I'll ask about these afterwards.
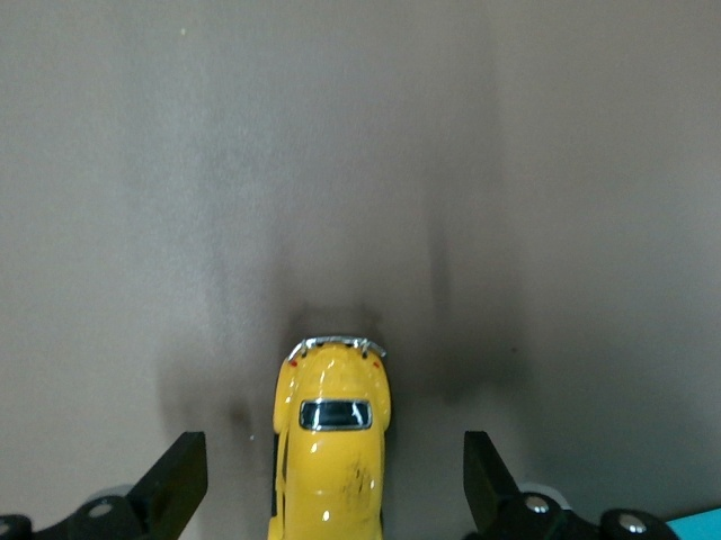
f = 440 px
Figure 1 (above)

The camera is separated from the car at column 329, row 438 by 147 mm.
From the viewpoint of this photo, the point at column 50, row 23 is 160 mm away.
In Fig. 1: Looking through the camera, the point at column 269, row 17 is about 171 mm away.
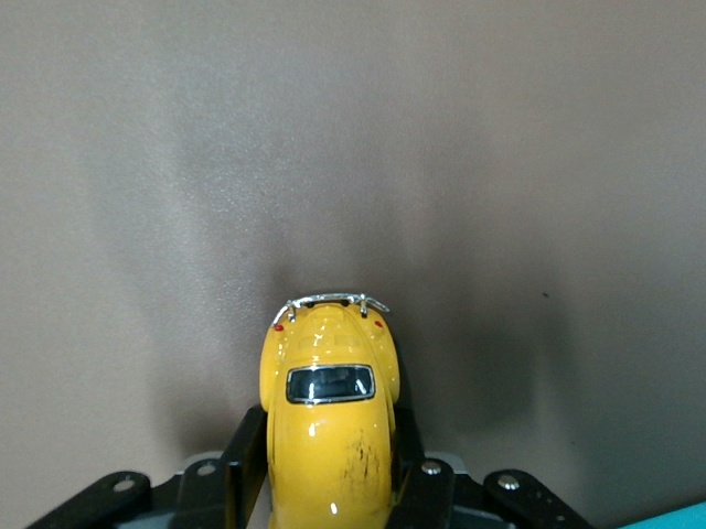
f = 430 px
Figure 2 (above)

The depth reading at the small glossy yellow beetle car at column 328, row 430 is 119 mm.
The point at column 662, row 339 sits 163 mm from the camera.
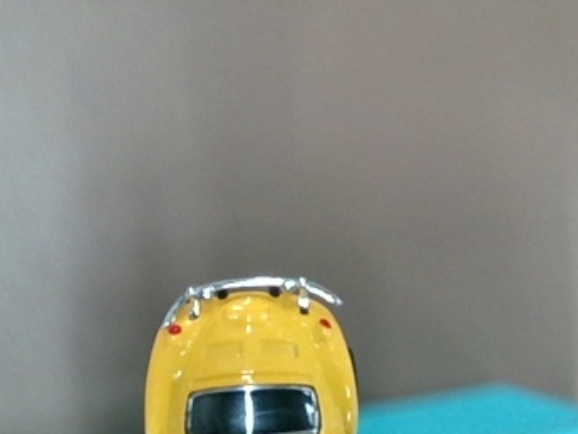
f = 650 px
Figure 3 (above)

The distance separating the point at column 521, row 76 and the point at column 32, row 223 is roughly 259 mm.
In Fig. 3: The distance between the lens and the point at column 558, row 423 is 264 mm.
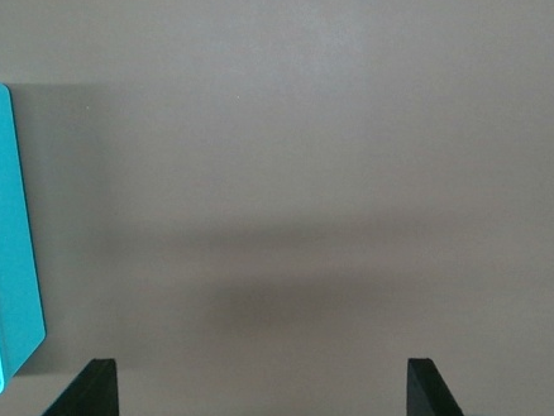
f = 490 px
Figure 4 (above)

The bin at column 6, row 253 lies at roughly 508 mm from the camera.
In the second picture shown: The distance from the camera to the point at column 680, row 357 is 164 mm.
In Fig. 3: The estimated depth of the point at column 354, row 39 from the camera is 325 mm.
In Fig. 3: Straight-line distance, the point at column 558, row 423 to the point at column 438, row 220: 116 mm.
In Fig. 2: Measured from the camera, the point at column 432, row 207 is 152 mm away.
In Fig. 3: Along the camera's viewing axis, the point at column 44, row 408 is 282 mm out.
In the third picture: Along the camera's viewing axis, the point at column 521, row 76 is 351 mm out.
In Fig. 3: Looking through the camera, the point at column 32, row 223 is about 283 mm away.
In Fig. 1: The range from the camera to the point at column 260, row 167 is 174 mm.
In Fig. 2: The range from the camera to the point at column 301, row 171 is 147 mm.
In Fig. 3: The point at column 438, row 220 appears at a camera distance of 336 mm.
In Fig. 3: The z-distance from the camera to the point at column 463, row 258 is 340 mm.
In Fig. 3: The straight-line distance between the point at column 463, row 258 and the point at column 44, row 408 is 216 mm.
